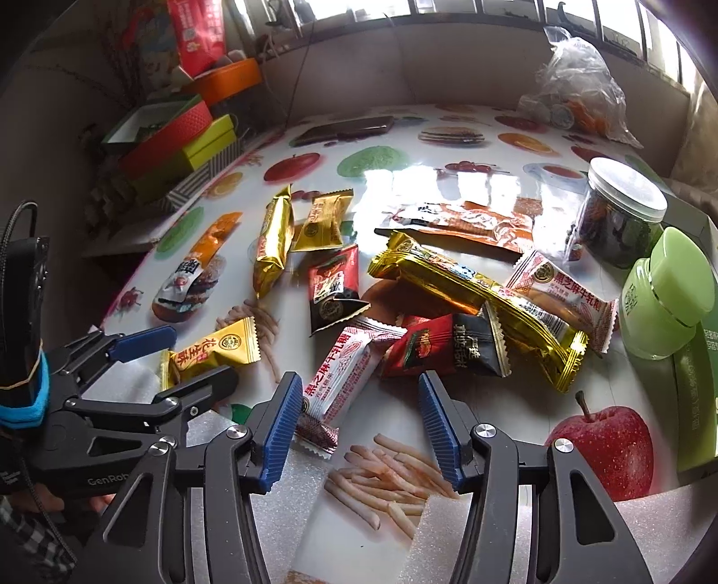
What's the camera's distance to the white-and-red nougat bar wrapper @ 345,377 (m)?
Around 0.122 m
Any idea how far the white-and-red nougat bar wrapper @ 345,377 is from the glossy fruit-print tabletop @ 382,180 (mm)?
Around 210 mm
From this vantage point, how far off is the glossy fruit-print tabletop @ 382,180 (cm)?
Around 25.7 cm
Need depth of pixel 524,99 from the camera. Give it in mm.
Around 318 mm
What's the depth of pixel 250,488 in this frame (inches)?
Around 2.4 in
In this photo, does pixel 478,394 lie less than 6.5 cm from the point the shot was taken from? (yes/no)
No
